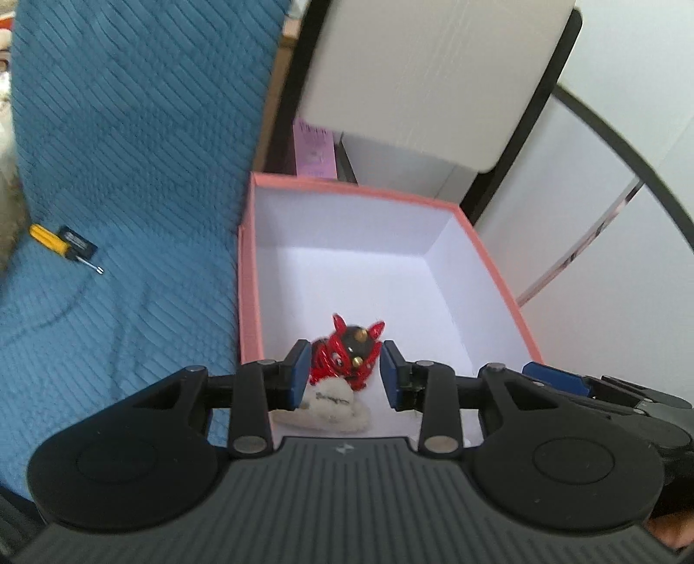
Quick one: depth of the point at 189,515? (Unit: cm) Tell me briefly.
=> 3.8 cm from the camera.
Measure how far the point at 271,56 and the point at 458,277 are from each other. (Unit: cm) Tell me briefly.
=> It comes to 35.9 cm.
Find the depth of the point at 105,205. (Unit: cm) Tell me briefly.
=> 35.2 cm, roughly.
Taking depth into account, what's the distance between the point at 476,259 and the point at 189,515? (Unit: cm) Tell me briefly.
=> I'd say 41.1 cm.
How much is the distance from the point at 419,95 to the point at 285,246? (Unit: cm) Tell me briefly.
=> roughly 25.8 cm
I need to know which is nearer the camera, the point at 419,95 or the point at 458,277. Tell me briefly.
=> The point at 419,95 is the nearer one.
